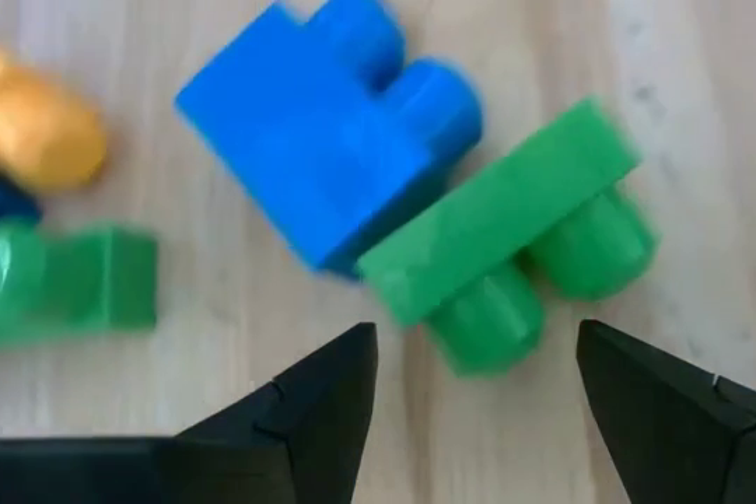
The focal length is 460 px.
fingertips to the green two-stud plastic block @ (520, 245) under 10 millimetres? no
